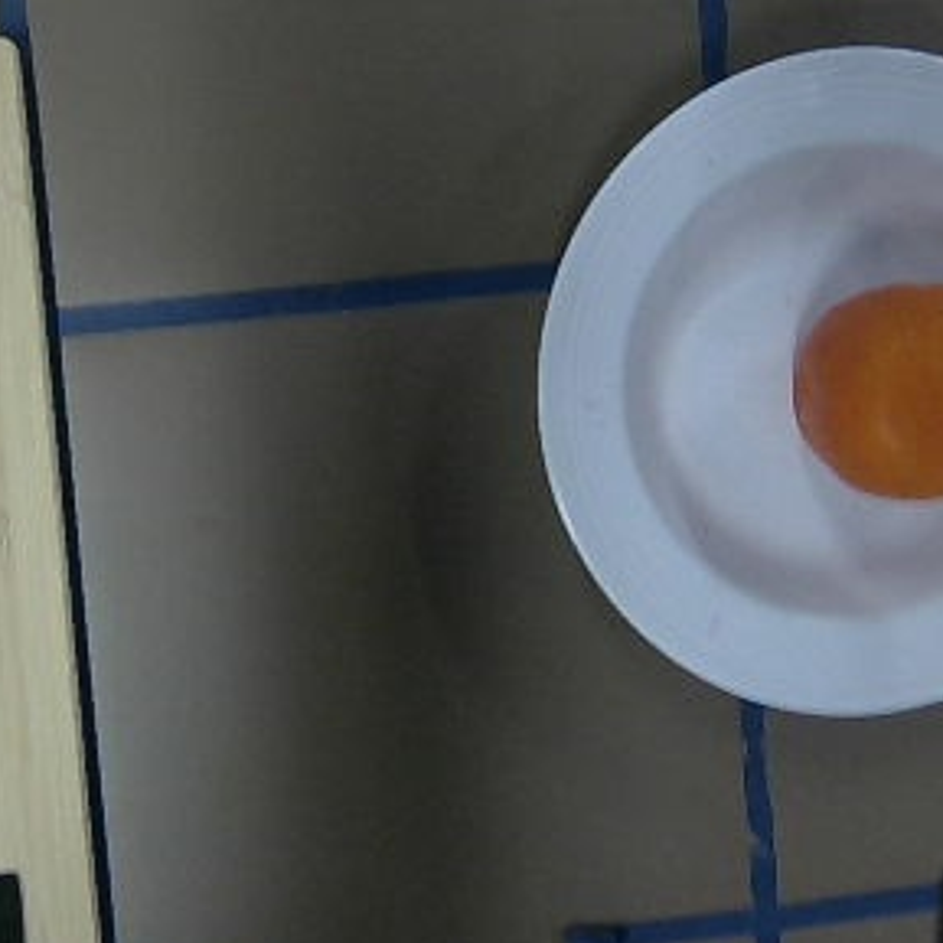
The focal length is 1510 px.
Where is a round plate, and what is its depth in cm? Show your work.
Pixel: (833, 174)
Opposite edges: (854, 50), (854, 712)
Span in pixels = 712 − 50 = 662 px
True span ≈ 22.5 cm
Depth = focal length × true span / span in pixels = 1510 × 22.5 / 662 = 51.3 cm
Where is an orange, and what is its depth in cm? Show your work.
Pixel: (912, 386)
Opposite edges: (913, 285), (913, 497)
Span in pixels = 497 − 285 = 212 px
True span ≈ 6.9 cm
Depth = focal length × true span / span in pixels = 1510 × 6.9 / 212 = 49.1 cm
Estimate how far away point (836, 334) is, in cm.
50.1
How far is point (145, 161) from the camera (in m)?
0.52
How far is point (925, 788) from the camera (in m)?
0.56
